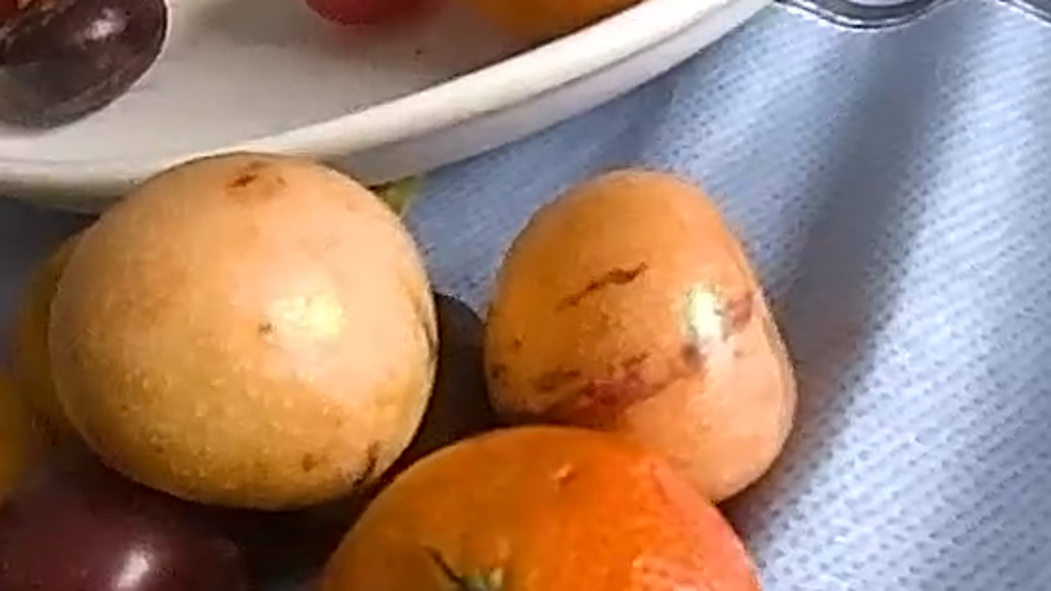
After a vertical flip of this frame, where would the pale round fruit at pixel (x=248, y=304) appear: right or left?
[A] right
[B] left
B
When the pale round fruit at pixel (x=248, y=304) is dragged toward the photo's centre, which side of it leads, left or right?
[A] left
[B] right
B
